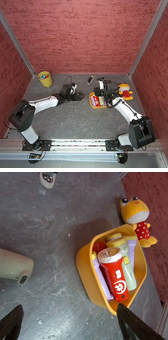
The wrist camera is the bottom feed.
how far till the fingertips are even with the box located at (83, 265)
10.7 centimeters
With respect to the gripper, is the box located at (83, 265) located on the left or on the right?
right
